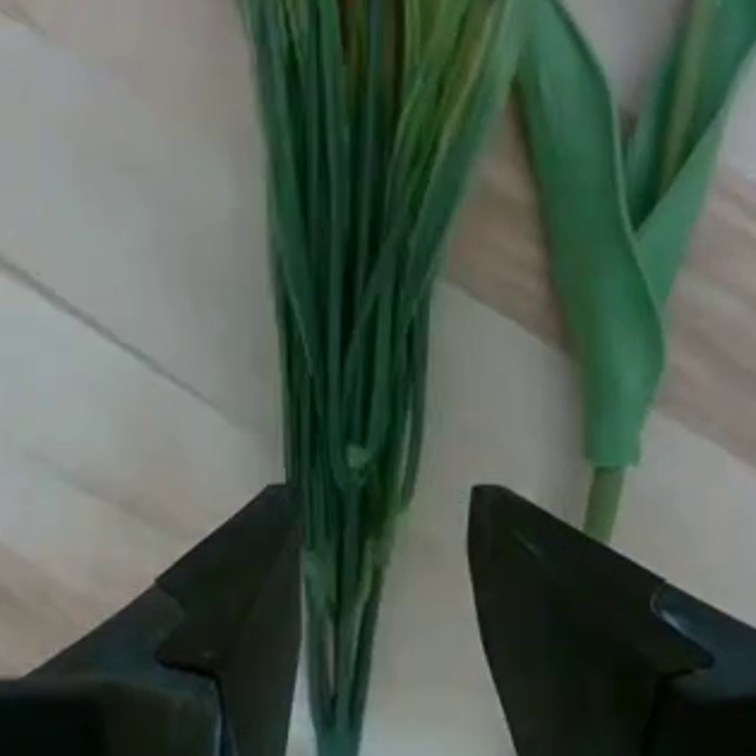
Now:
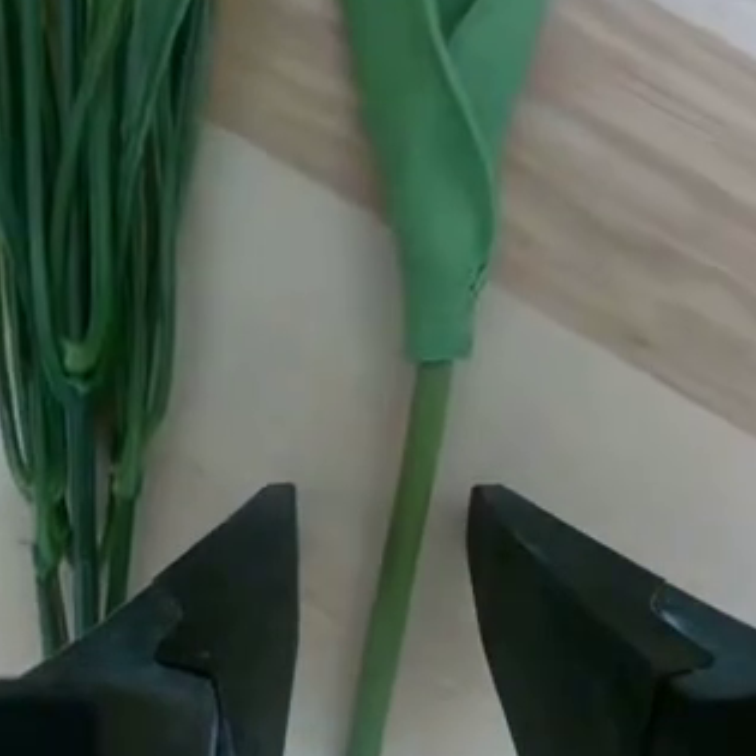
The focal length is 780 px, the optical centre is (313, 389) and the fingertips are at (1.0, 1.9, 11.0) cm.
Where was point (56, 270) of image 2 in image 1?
[346, 389]
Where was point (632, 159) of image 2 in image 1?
out of view
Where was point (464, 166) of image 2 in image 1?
[643, 322]
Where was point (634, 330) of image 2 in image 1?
out of view
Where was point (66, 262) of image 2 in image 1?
[354, 384]
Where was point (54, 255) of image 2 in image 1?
[346, 379]
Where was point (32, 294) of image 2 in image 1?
[327, 405]
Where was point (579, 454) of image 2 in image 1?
[722, 546]
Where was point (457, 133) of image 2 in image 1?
[643, 301]
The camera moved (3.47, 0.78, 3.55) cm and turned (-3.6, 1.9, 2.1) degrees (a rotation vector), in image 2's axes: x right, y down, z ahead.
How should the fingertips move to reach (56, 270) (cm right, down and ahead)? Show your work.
Match in image 1: (346, 389)
Lens distortion: small
With the camera's turn undone = (346, 389) rotated by (3.6, -1.9, -2.1) degrees = (319, 339)
Parallax in x = 319 - 56 = 263 px
Pixels from centre = 319 - 313 = 6 px
Depth = (focal length × move right - pixels from centre × move ahead) / parallax = (780 × 3.47 - 6 × 3.55) / 263 = (2706.6 - 21.3) / 263 = 2685.3 / 263 = 10.2 cm
Right of the camera = (x - centre x) × depth / focal length = (56 - 313) × 10.2 / 780 = -3.4 cm
Down from the camera = (y - centre y) × depth / focal length = (270 - 389) × 10.2 / 780 = -1.6 cm
Offset = (right, down, depth) - fingertips = (-3.4, -1.6, 10.2) - (1.0, 1.9, 11.0) = (-4.4, -3.5, -0.8) cm
Between the fingers? no
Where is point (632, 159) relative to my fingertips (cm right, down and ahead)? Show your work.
Match in image 1: out of view, so can't triangulate
Estimated depth ≈ 11.3 cm
Right of the camera = (x - centre x) × depth / focal length = (632 - 313) × 11.3 / 780 = 4.6 cm
Down from the camera = (y - centre y) × depth / focal length = (159 - 389) × 11.3 / 780 = -3.3 cm
Offset = (right, down, depth) - fingertips = (4.6, -3.3, 11.3) - (1.0, 1.9, 11.0) = (3.6, -5.2, 0.3) cm
Between the fingers? no
